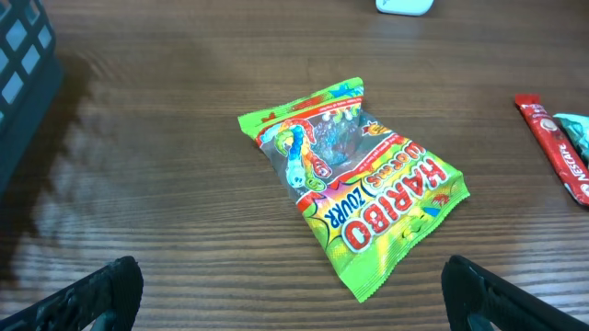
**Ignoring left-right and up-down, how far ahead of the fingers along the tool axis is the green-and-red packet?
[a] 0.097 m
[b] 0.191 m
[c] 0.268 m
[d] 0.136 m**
d

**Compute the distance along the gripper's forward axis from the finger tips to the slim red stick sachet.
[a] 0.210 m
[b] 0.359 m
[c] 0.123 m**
a

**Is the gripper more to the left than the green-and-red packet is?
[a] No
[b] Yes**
b

